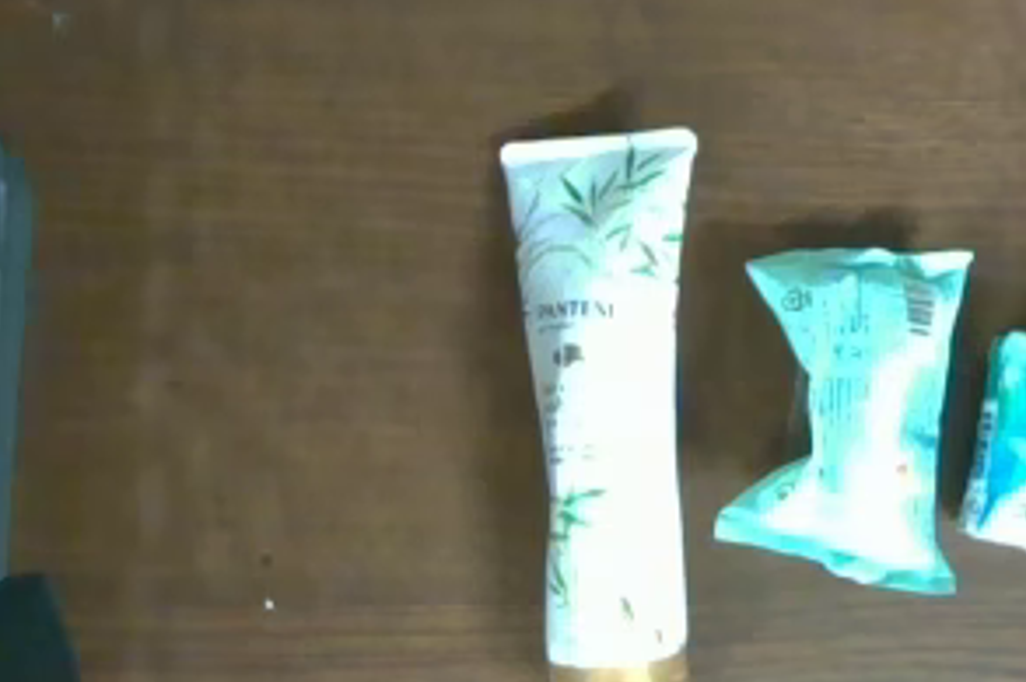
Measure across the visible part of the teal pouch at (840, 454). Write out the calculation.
Real span: about 11.1 cm
Endpoints: (834, 570), (851, 253)
Span in the image = sqrt((851 - 834)^2 + (570 - 253)^2) = 317 px
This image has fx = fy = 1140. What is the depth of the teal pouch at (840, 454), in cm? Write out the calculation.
Depth = focal length * real span / span in the image = 1140 * 11.1 / 317 = 39.9 cm
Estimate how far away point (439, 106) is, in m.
0.447
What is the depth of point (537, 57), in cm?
45.0
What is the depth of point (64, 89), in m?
0.444
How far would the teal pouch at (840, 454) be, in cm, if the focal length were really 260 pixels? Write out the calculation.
Depth = focal length * real span / span in the image = 260 * 11.1 / 317 = 9.1 cm
